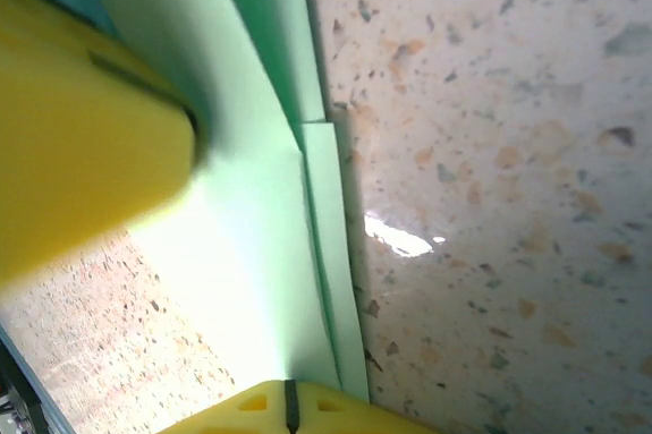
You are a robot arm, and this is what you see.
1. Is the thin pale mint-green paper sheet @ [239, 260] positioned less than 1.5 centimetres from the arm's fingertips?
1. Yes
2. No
2.
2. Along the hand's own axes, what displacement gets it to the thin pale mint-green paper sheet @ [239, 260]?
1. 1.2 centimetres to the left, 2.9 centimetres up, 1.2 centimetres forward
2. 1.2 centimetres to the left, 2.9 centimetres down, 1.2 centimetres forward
1.
